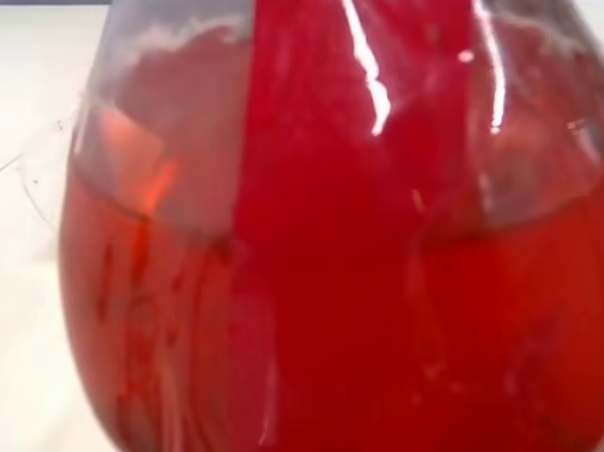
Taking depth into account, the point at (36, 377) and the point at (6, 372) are 1.3 cm apart.
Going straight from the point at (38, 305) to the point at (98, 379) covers 9.5 cm.
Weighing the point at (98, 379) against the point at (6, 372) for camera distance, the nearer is the point at (98, 379).
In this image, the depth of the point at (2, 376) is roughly 18.7 cm.
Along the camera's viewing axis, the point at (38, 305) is 21.6 cm out.
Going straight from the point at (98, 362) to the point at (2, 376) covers 7.4 cm.
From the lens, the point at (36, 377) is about 18.6 cm away.
